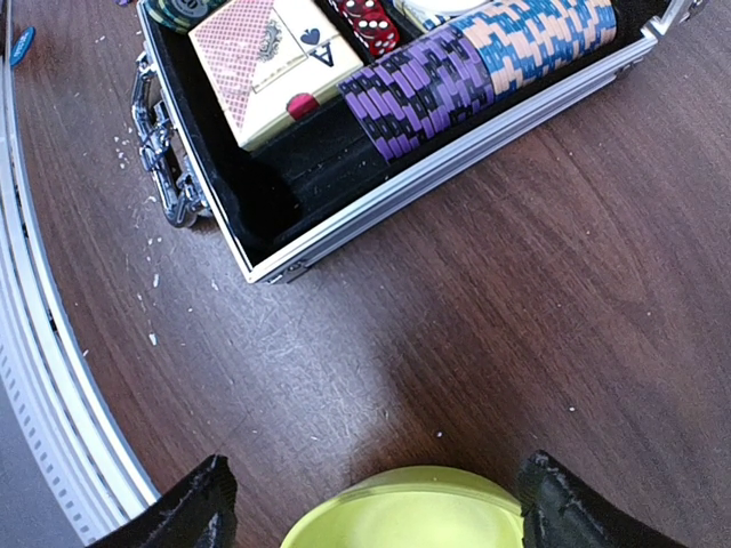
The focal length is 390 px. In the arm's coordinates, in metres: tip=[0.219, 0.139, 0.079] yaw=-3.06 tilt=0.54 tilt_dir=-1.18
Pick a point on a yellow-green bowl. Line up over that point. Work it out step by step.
Yellow-green bowl: at (417, 507)
Where the gripper would land: (406, 410)
Error right in the image ≈ 0.005 m
Error up in the image ≈ -0.048 m
Image right, in the arm's axes = (cos(yaw), sin(yaw)) = (cos(-3.06), sin(-3.06)) = (-0.997, -0.082)
Image up, in the arm's axes = (-sin(yaw), cos(yaw)) = (0.082, -0.997)
Move = error right × image right + error up × image up = 0.005 × (-0.997, -0.082) + (-0.048) × (0.082, -0.997) = (-0.009, 0.047) m
Target = tip + move = (0.219, 0.139) + (-0.009, 0.047) = (0.210, 0.186) m
Distance to move = √((-0.009)² + 0.047²) = 0.048 m
Lined up before the move (within 0.02 m)? 0.048 ≥ 0.02, so no
